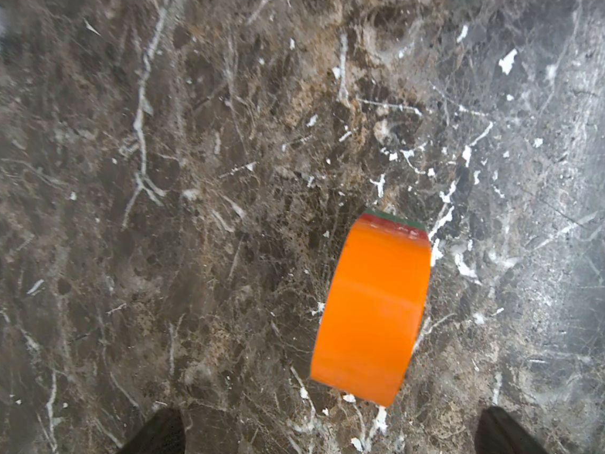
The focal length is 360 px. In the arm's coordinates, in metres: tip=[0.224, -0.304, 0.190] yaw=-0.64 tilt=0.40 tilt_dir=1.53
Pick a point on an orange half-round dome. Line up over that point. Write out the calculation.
Orange half-round dome: pixel (368, 305)
Going straight down, the gripper lands at: (349, 371)
Gap right in the image ≈ 0.006 m
Gap up in the image ≈ 0.022 m
Image right, in the arm's axes = (cos(yaw), sin(yaw)) = (cos(-0.64), sin(-0.64)) = (0.802, -0.597)
Image up, in the arm's axes = (-sin(yaw), cos(yaw)) = (0.597, 0.802)
Move = gap right × image right + gap up × image up = 0.006 × (0.802, -0.597) + 0.022 × (0.597, 0.802) = (0.018, 0.014) m
Target = tip + move = (0.224, -0.304) + (0.018, 0.014) = (0.242, -0.290) m
Length of the move = √(0.018² + 0.014²) = 0.023 m
Already lined up (within 0.02 m)? 0.023 ≥ 0.02, so no
